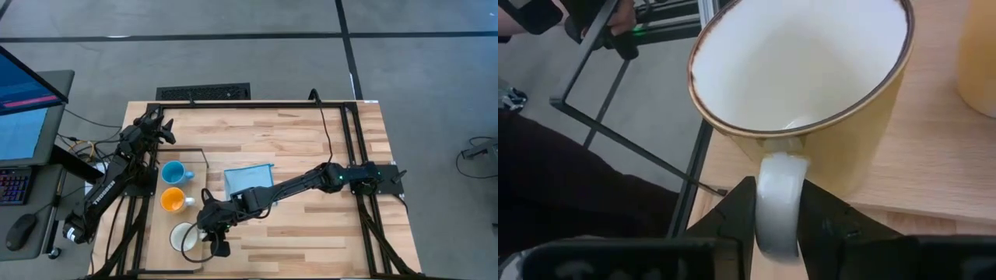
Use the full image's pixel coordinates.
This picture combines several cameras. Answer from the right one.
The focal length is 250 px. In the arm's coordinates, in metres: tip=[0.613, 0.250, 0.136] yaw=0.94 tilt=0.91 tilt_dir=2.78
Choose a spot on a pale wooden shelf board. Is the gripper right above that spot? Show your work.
Pale wooden shelf board: at (934, 156)
Where the gripper would land: (803, 222)
Gap right in the image ≈ 0.094 m
Gap up in the image ≈ 0.036 m
Image right, in the arm's axes = (cos(yaw), sin(yaw)) = (cos(0.94), sin(0.94)) = (0.590, 0.808)
Image up, in the arm's axes = (-sin(yaw), cos(yaw)) = (-0.808, 0.590)
Move = gap right × image right + gap up × image up = 0.094 × (0.590, 0.808) + 0.036 × (-0.808, 0.590) = (0.026, 0.097) m
Goal = tip + move = (0.613, 0.250) + (0.026, 0.097) = (0.639, 0.347) m
Length of the move = √(0.026² + 0.097²) = 0.100 m
Lined up (within 0.02 m)? 0.100 ≥ 0.02, so no
